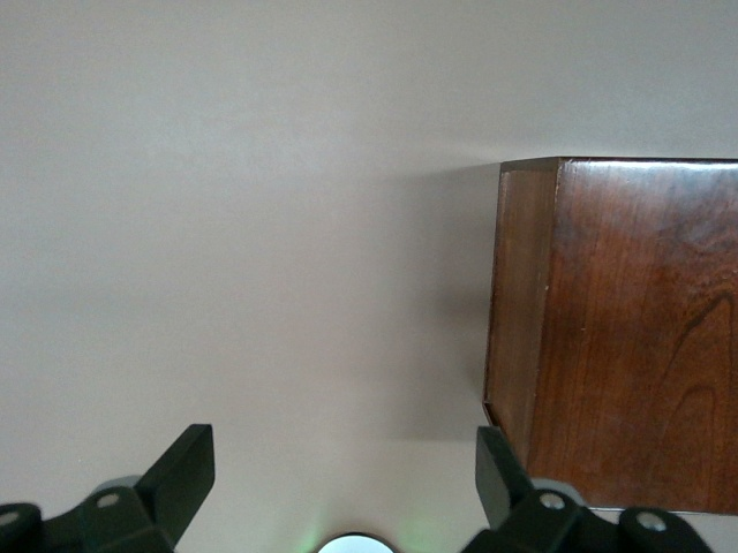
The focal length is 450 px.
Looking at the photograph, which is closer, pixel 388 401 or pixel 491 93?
pixel 491 93

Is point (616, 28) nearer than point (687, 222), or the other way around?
point (687, 222)

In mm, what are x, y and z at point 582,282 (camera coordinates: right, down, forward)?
(188, 1, 397)

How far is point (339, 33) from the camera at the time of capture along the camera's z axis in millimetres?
553

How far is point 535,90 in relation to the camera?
1.829 feet

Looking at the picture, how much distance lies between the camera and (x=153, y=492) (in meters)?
0.113

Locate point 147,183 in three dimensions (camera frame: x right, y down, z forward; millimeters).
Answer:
(-309, -134, 608)

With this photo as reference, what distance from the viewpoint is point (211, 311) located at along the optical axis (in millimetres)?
646

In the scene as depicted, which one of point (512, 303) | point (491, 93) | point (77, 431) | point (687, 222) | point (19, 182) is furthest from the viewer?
point (77, 431)

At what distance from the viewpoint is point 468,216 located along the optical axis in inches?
23.53

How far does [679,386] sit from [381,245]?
370 mm

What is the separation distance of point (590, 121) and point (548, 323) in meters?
0.309

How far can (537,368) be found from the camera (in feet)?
1.377

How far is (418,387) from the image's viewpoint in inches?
25.91

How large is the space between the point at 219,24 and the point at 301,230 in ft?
0.908

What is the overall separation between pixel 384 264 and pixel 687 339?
13.94 inches

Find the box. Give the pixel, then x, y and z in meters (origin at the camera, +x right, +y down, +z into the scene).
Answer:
(624, 335), at (0.230, 0.050, 0.406)

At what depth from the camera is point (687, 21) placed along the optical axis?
53.2 cm
